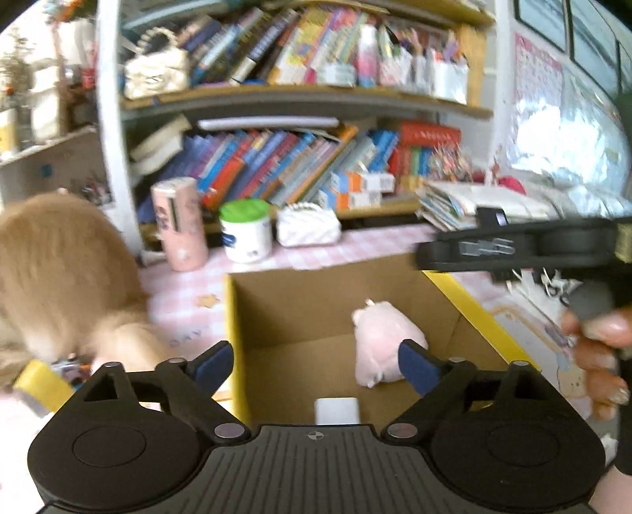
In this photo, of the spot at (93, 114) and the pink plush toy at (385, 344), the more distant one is the spot at (93, 114).
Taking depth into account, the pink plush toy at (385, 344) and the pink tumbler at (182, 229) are 39.5 centimeters apart.
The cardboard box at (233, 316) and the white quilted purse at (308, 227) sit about 35.2 centimeters from each other.
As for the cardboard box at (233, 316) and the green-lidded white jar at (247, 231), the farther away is the green-lidded white jar.
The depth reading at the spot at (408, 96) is 56.9 centimeters.
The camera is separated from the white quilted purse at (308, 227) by 58.4 centimeters.
